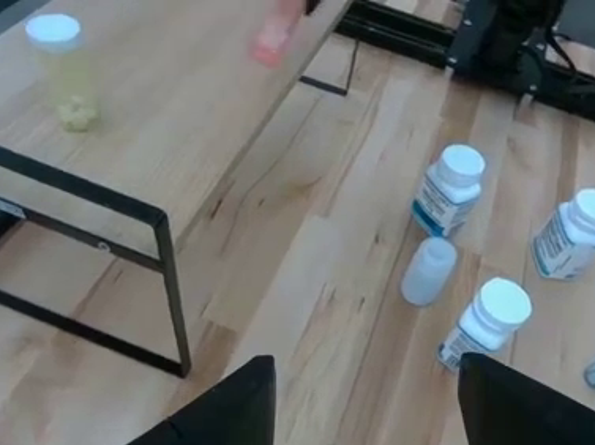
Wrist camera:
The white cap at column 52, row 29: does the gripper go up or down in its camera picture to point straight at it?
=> Up.
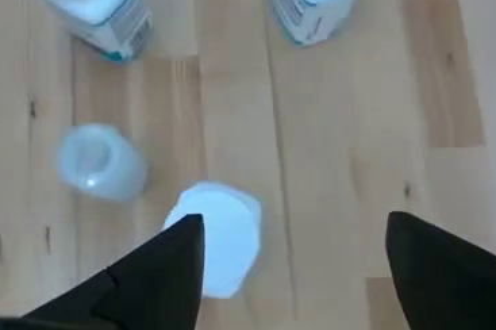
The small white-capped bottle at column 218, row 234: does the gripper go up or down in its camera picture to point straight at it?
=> Down.
